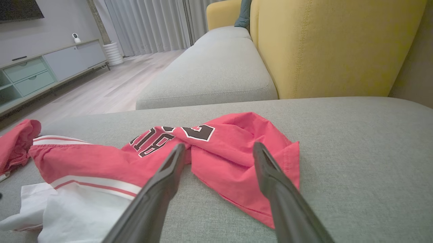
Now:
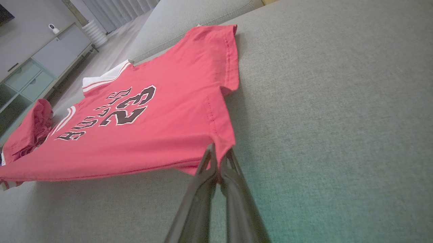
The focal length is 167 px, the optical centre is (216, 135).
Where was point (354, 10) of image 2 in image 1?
[371, 146]
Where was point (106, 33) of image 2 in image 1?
[123, 56]
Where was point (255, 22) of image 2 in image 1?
[276, 120]
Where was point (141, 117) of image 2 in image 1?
hidden
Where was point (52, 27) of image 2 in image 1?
[75, 36]
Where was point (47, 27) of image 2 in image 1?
[70, 35]
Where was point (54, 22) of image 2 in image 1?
[79, 32]
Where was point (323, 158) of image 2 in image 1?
out of view
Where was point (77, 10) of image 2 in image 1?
[105, 30]
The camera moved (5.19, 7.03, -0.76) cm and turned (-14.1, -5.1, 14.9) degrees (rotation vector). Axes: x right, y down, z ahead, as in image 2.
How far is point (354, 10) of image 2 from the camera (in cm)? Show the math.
In image 1: (371, 146)
Lens distortion: too large to triangulate
Depth by eye ≈ 22.0 cm
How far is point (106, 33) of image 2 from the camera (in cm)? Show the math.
In image 1: (123, 56)
Lens distortion: small
Without the rotation = (123, 56) rotated by (14.1, 5.1, -14.9) degrees = (106, 34)
Shift in y = 34 - 33 = 1 px, too small to triangulate
Depth by eye ≈ 345.7 cm
